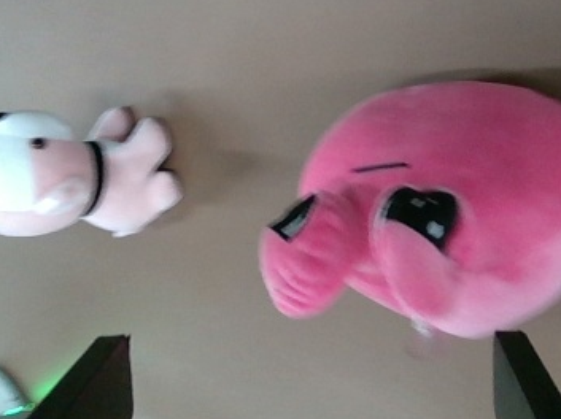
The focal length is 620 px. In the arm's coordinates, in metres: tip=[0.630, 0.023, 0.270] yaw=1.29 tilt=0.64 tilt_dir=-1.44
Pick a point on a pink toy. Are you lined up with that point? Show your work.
Pink toy: pixel (477, 197)
Going straight down, the gripper lands at: (553, 113)
Offset right in the picture: about -0.008 m
Offset up in the picture: about -0.016 m
Picture right, in the arm's axes = (cos(yaw), sin(yaw)) = (cos(1.29), sin(1.29)) = (0.277, 0.961)
Picture up, in the arm's axes = (-sin(yaw), cos(yaw)) = (-0.961, 0.277)
Move = offset right * picture right + offset up * picture up = -0.008 * (0.277, 0.961) + (-0.016) * (-0.961, 0.277) = (0.013, -0.012) m
Target = tip + move = (0.630, 0.023) + (0.013, -0.012) = (0.643, 0.011) m
Length of the move = sqrt(0.013^2 + (-0.012)^2) = 0.018 m
Lined up (within 0.02 m)? 0.018 < 0.02, so yes
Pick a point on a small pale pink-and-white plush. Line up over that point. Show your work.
Small pale pink-and-white plush: pixel (48, 173)
Going straight down, the gripper lands at: (553, 113)
Offset right in the picture: about -0.390 m
Offset up in the picture: about -0.106 m
Picture right, in the arm's axes = (cos(yaw), sin(yaw)) = (cos(1.29), sin(1.29)) = (0.277, 0.961)
Picture up, in the arm's axes = (-sin(yaw), cos(yaw)) = (-0.961, 0.277)
Move = offset right * picture right + offset up * picture up = -0.390 * (0.277, 0.961) + (-0.106) * (-0.961, 0.277) = (-0.006, -0.404) m
Target = tip + move = (0.630, 0.023) + (-0.006, -0.404) = (0.624, -0.381) m
Length of the move = sqrt((-0.006)^2 + (-0.404)^2) = 0.404 m
Lined up before moving (within 0.02 m)? 0.404 >= 0.02, so no
